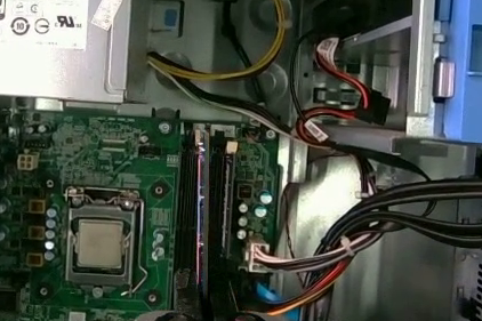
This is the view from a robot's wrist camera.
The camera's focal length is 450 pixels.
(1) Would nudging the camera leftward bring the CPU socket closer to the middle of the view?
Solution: yes
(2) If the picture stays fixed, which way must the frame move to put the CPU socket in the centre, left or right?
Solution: left
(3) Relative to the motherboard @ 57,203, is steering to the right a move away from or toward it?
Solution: away from
